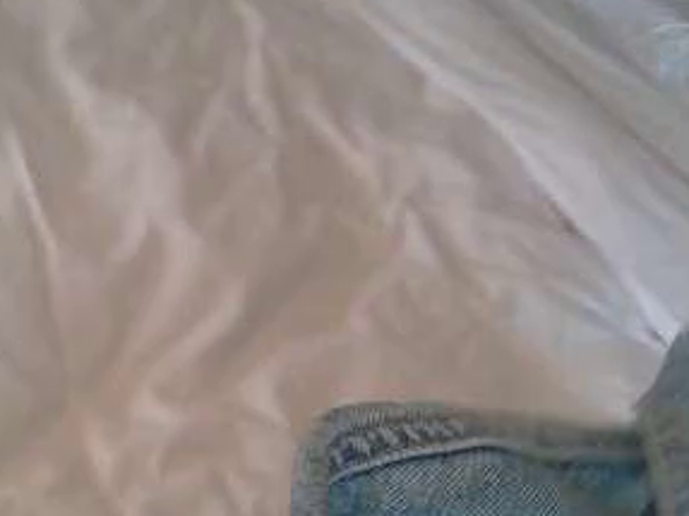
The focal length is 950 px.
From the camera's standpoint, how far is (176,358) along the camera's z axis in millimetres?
674

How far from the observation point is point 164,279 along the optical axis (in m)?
0.722

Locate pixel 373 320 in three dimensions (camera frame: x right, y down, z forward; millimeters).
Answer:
(23, 53, 798)

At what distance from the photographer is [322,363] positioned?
730 mm

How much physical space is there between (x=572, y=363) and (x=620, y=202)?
273 millimetres

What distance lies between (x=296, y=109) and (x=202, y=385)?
0.477 meters

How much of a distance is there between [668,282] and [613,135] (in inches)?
9.94

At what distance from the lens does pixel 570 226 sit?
1.045 meters

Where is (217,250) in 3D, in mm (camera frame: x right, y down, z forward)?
(-103, -5, 762)

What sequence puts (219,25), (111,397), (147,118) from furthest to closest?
(219,25)
(147,118)
(111,397)

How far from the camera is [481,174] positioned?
1.047 metres

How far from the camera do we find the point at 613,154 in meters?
1.132

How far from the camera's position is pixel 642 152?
45.91 inches

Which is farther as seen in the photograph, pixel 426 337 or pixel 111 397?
pixel 426 337

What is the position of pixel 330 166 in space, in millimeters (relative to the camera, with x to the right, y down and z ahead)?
(-16, -92, 980)

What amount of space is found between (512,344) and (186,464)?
0.359 m

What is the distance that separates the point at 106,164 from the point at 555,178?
524mm

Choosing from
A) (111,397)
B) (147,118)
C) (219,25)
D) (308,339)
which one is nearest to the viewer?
(111,397)

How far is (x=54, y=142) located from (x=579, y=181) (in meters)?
0.581

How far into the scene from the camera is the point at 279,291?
768 millimetres

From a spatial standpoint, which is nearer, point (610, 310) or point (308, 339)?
point (308, 339)

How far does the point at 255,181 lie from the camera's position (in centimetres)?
87.8

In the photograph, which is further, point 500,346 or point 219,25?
point 219,25
